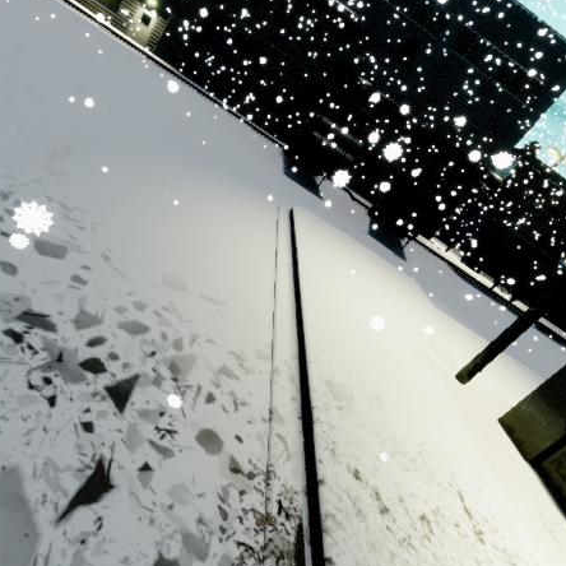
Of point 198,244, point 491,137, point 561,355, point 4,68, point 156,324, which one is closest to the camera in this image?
point 156,324

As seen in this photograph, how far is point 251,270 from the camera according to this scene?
756cm

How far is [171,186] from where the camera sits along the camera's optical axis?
28.0 ft

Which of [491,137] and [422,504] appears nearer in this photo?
[422,504]

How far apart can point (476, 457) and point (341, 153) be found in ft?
49.9

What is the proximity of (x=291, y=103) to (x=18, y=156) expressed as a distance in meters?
26.6

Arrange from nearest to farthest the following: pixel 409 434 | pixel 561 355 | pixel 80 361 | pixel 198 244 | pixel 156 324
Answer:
pixel 80 361 < pixel 156 324 < pixel 409 434 < pixel 198 244 < pixel 561 355

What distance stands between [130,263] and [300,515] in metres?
3.47

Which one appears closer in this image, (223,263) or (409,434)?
(409,434)

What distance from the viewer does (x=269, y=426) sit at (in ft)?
14.4

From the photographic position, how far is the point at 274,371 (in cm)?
524

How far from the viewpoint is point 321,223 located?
1368 cm

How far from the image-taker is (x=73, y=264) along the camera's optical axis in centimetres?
444

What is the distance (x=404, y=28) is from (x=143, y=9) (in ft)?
58.3

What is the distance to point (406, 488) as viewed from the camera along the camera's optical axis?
4688 mm

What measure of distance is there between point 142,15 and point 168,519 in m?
32.3

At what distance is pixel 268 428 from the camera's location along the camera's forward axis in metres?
4.42

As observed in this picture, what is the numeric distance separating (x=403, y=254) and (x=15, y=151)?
18.4 meters

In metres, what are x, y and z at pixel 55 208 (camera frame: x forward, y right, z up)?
(5.07, -3.05, 1.00)

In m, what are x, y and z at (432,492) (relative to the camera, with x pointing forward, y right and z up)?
(4.97, 1.63, -2.32)

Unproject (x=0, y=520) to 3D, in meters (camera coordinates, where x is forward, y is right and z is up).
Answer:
(2.28, -1.65, -1.38)

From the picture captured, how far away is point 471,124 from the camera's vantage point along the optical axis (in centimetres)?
2982

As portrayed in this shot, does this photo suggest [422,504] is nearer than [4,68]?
Yes
